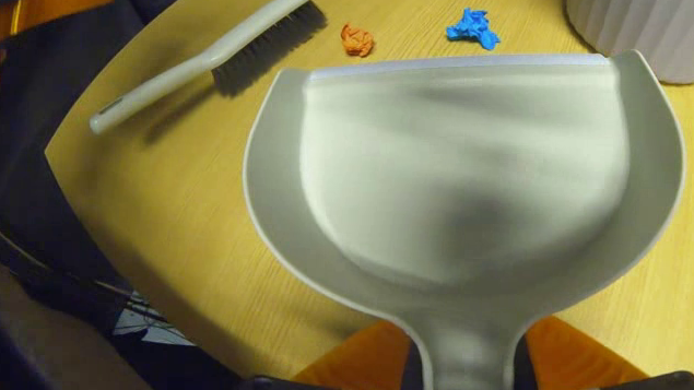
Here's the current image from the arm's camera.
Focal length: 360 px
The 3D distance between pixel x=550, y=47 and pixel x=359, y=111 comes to 19.9cm.
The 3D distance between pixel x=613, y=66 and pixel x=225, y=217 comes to 30.5cm.
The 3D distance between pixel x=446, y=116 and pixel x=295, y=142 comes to 9.4cm.
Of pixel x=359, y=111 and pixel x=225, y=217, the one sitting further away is pixel x=225, y=217.
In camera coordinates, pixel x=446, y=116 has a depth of 19.1cm.
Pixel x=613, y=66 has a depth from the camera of 15.1cm.
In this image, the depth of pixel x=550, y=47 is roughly 24.9cm.
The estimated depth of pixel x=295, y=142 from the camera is 21.6cm.
